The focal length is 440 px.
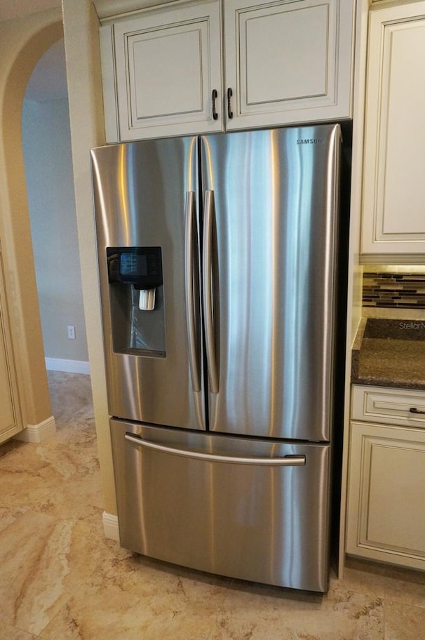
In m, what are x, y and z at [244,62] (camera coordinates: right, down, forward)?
(0.11, -0.86, 1.48)

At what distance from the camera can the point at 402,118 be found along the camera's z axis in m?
1.68

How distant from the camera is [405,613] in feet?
5.41

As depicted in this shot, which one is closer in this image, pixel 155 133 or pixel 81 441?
pixel 155 133

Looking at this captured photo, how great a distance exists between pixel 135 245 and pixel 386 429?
1154 mm

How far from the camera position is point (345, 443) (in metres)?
1.70

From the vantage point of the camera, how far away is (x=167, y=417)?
1698 millimetres

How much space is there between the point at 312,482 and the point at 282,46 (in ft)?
4.84

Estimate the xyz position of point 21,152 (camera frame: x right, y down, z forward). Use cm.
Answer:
(-120, -105, 277)

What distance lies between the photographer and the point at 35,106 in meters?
4.16

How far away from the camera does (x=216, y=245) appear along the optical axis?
150 centimetres

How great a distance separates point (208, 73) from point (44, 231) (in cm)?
329

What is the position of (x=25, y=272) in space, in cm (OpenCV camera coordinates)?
(-121, -31, 285)

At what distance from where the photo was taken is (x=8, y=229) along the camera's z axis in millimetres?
2726

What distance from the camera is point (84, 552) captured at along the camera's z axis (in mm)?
2031

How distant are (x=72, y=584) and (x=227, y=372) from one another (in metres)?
1.17

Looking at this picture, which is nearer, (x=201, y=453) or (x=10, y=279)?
(x=201, y=453)

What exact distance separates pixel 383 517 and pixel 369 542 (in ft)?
0.44

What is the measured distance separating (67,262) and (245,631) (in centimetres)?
357

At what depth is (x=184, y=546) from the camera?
5.89 feet

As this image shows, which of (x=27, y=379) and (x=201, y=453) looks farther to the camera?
(x=27, y=379)
